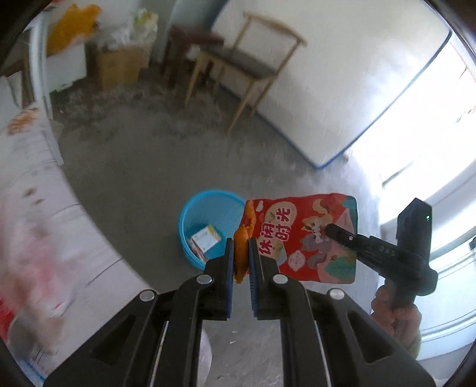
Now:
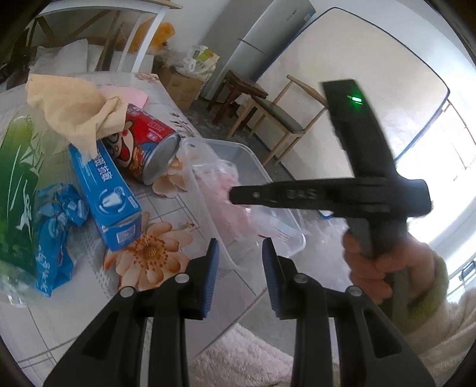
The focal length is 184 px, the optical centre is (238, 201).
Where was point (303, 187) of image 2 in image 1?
moved
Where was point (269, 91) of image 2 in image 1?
[227, 33]
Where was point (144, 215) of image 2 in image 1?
out of view
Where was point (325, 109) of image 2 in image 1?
[300, 43]
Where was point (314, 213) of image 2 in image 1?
[304, 164]
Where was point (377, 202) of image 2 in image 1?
moved
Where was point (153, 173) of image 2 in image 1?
out of view
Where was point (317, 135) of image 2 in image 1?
[296, 74]
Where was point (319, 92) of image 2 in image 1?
[289, 24]
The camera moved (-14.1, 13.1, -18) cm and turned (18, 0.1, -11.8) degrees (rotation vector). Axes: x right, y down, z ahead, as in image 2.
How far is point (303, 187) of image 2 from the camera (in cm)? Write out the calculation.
Same point in image 1: it moved, so can't triangulate
Depth ≈ 11.3 cm
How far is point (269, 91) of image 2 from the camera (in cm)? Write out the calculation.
Same point in image 1: (227, 33)
Lens distortion: too large to triangulate
Depth ≈ 147.1 cm
